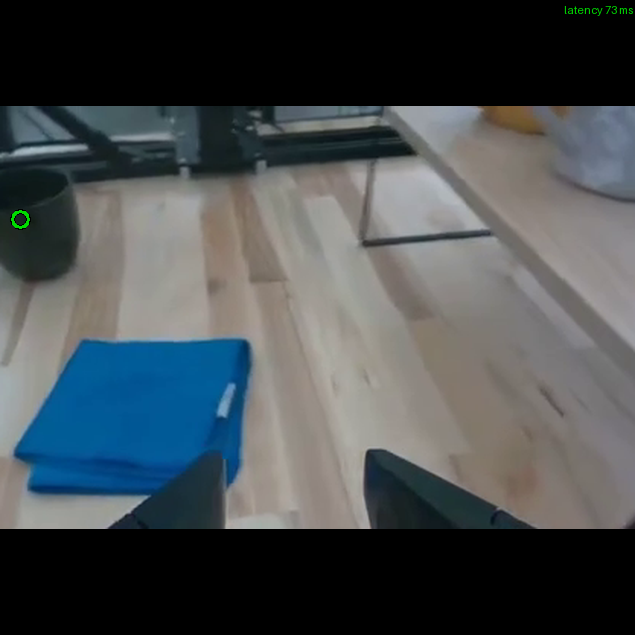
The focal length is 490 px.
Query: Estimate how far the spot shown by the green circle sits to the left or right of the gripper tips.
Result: Left 223 mm.
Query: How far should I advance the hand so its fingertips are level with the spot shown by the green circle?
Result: 385 mm.
